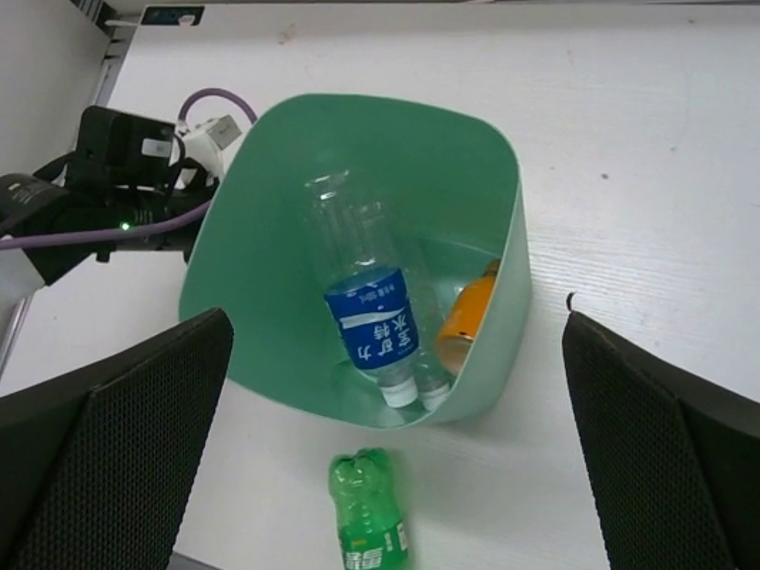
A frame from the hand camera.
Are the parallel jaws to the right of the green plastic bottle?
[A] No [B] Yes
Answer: [B]
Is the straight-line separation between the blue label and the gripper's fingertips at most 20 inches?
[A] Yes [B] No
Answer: [A]
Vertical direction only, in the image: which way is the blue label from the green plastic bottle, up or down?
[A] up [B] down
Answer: [A]
